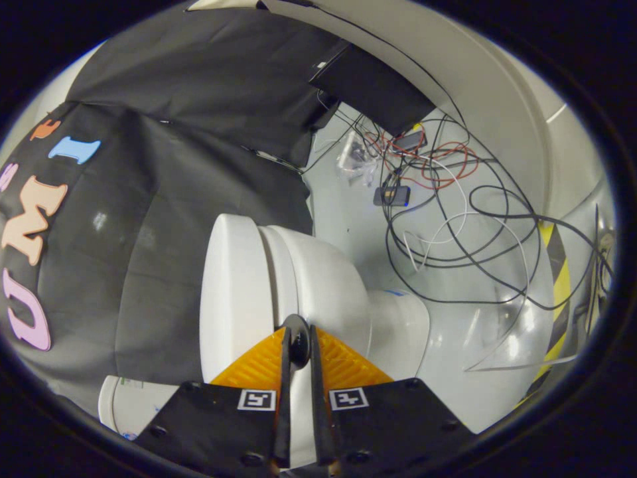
I want to know how far the surface at (442, 307) is from the camera. Give it in centimeters.
Answer:
Around 38.0 cm.
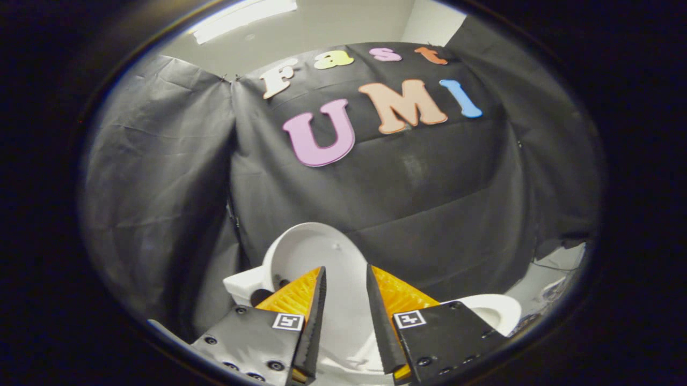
I want to know how far the surface at (407, 131) is from the camera. Give it in centimeters.
Answer:
Around 65.7 cm.
